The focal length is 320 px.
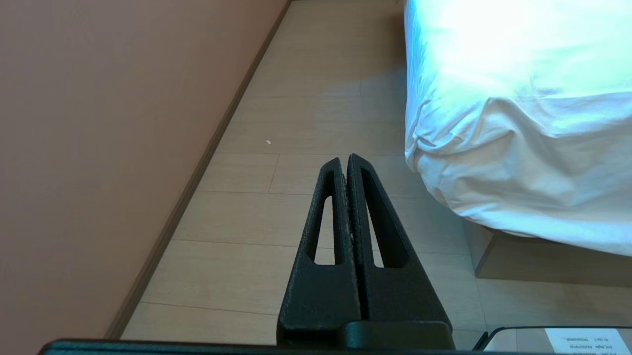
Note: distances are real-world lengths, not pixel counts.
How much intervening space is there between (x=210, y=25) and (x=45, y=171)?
822 millimetres

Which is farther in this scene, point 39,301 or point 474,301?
point 474,301

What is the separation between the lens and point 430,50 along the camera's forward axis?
0.540m

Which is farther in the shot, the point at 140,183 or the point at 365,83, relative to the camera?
the point at 365,83

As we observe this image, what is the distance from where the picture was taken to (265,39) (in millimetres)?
1812

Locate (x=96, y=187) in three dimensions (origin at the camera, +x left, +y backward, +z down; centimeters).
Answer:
(49.2, -71.2, 1.2)

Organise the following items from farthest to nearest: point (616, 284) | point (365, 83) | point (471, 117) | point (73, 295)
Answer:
point (365, 83) → point (616, 284) → point (73, 295) → point (471, 117)

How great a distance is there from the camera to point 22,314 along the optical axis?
0.569 m

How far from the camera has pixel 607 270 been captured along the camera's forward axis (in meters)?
0.696

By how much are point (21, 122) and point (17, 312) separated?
331mm

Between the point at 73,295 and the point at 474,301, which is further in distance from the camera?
the point at 474,301

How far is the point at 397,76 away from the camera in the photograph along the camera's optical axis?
154.1 centimetres

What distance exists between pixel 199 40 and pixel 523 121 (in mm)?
1060

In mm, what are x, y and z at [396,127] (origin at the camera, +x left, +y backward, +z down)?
(-310, -1271, -211)

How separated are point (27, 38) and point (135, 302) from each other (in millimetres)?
628

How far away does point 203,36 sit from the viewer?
1.152 metres

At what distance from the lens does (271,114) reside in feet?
4.614

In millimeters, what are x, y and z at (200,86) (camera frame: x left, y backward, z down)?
(415, -1138, -338)

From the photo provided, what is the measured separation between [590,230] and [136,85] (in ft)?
3.301

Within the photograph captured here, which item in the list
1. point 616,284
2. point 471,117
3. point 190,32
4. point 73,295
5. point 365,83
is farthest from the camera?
point 365,83

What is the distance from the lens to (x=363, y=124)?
1314 millimetres

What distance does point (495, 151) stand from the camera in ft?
1.519

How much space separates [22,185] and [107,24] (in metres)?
0.404
